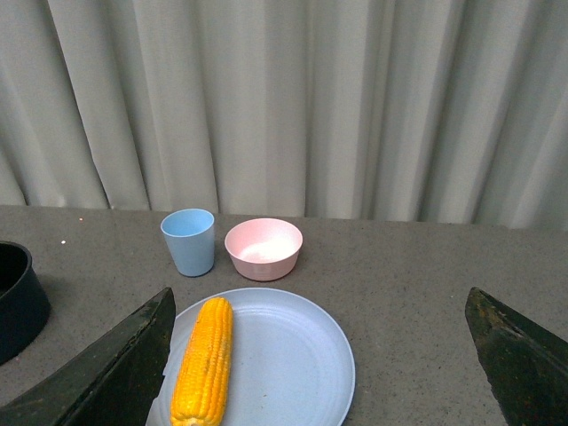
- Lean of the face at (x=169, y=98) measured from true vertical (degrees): 3°
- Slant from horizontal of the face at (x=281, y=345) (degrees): 1°
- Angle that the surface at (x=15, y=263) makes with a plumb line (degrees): 13°
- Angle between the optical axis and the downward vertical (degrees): 60°
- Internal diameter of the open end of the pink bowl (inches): 4 inches
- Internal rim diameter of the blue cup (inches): 3 inches
